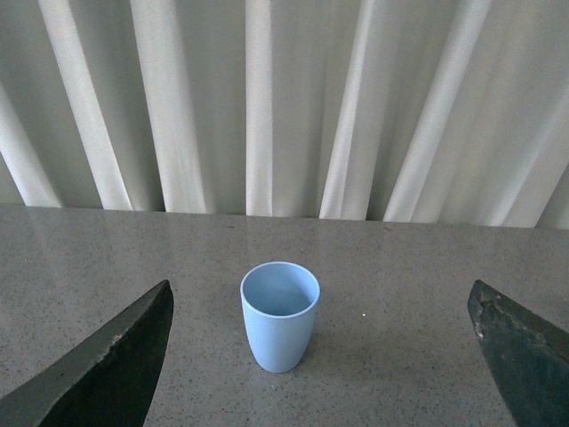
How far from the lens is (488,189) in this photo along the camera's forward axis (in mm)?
645

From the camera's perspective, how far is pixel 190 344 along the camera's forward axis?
415 millimetres

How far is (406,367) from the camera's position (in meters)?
0.395

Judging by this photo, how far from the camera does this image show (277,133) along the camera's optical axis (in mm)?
559

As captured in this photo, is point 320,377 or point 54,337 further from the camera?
point 54,337

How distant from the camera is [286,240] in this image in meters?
0.600

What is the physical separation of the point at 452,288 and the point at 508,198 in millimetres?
236

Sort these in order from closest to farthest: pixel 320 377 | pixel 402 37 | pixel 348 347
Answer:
pixel 320 377 → pixel 348 347 → pixel 402 37

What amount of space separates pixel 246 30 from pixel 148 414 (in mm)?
476

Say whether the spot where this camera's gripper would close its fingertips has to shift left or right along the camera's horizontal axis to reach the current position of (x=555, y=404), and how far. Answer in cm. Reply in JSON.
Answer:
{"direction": "right", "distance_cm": 4.6}

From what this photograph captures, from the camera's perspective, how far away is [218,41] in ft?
1.718

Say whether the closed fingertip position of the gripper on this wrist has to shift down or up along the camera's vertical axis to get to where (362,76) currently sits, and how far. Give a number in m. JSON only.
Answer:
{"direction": "up", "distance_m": 0.217}

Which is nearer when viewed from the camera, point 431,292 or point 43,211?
point 431,292

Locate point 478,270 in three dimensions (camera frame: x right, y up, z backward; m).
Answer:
(0.300, -0.080, -0.544)

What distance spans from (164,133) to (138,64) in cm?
10.9

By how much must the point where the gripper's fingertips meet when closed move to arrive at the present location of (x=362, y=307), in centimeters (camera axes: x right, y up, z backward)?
(9.5, -9.7, -37.1)

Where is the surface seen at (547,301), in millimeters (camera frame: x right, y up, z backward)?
(368, -115, -492)

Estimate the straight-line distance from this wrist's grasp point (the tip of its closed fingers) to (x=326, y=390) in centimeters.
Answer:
31.4

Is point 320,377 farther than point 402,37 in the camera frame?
No

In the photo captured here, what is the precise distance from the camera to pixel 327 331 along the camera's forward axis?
0.437 metres

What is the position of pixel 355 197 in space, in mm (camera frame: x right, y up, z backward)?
(126, 37, -629)

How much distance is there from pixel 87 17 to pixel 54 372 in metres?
0.562

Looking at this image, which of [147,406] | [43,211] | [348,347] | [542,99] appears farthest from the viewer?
[43,211]

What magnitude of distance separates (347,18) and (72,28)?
1.236 ft

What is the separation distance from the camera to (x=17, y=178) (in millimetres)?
642

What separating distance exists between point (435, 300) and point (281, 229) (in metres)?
0.273

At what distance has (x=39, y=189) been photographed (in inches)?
25.90
